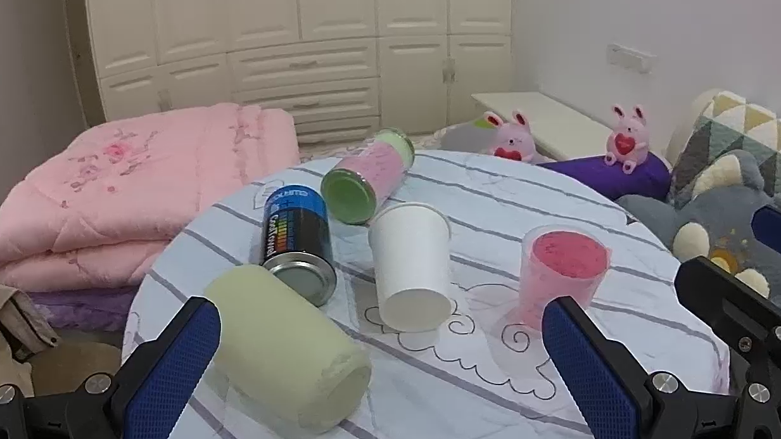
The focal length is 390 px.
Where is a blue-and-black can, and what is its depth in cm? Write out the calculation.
Location: (297, 232)
Edges: (262, 251), (330, 242)
Apparent size = √((330 - 262)² + (251 - 242)²) = 69 px
True size ≈ 5.6 cm
Distance = focal length · true size / apparent size = 390 · 5.6 / 69 = 31.7 cm
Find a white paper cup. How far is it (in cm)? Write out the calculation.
Location: (410, 235)
Edges: (409, 202), (411, 331)
Apparent size = √((411 - 409)² + (331 - 202)²) = 129 px
True size ≈ 10.3 cm
Distance = focal length · true size / apparent size = 390 · 10.3 / 129 = 31.1 cm
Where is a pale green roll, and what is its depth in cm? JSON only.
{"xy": [283, 352], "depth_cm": 19.5}
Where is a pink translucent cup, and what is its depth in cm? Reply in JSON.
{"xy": [564, 261], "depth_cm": 27.9}
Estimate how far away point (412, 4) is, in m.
1.881
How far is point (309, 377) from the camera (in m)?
0.185
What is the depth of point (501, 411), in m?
0.212
